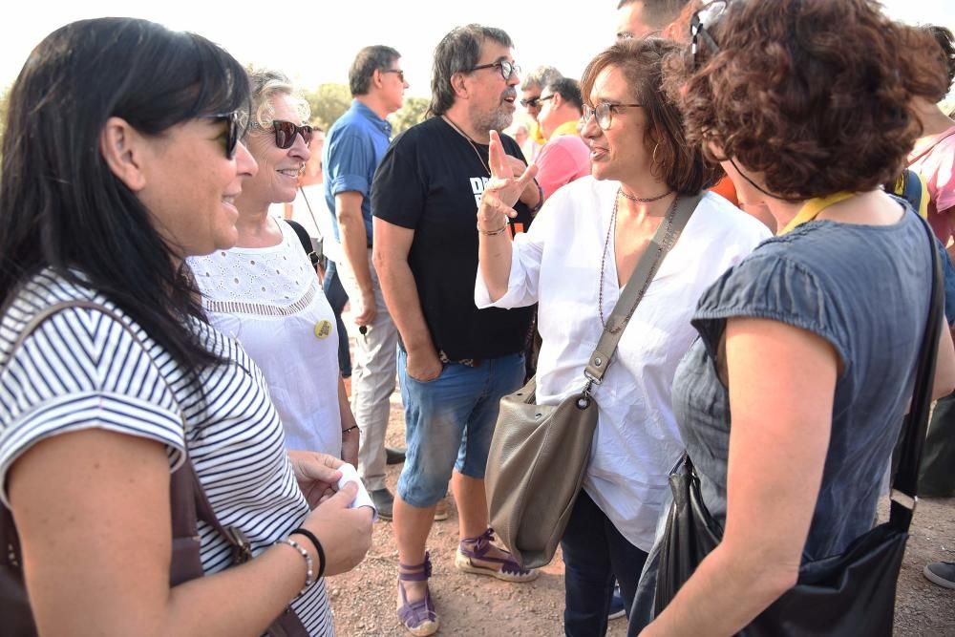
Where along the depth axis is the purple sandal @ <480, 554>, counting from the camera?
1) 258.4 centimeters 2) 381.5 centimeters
1)

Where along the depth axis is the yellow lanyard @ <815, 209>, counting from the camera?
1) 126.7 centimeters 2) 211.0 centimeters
1)

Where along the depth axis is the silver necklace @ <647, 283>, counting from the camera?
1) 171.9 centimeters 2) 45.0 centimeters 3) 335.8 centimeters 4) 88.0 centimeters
1)

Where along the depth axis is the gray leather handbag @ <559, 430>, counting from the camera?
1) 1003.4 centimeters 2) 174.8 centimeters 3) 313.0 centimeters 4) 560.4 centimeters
2)

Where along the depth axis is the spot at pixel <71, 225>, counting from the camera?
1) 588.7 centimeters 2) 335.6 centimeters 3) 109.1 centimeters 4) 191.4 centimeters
3)

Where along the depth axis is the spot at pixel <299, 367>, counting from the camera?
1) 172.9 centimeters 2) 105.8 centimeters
1)

